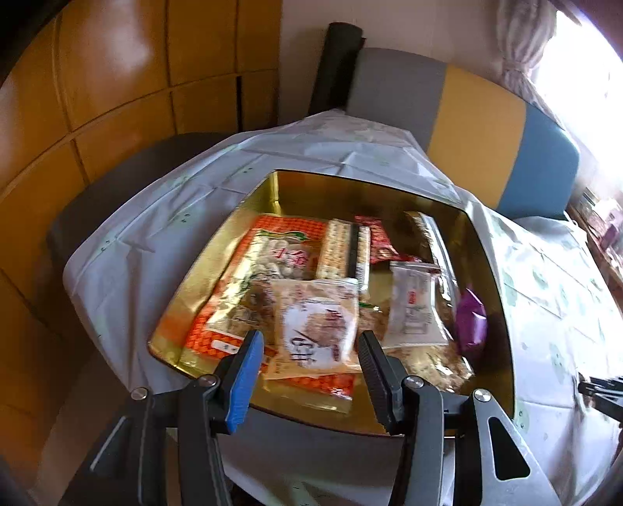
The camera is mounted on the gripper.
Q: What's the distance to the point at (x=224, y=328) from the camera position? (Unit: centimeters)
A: 18.7 cm
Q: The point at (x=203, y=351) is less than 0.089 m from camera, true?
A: no
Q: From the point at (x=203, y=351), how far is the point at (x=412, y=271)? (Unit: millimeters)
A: 194 mm
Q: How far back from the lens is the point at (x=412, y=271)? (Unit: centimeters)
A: 20.4 cm
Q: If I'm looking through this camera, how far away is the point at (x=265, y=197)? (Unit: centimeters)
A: 30.2 cm
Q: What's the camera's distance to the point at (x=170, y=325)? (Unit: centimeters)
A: 16.1 cm
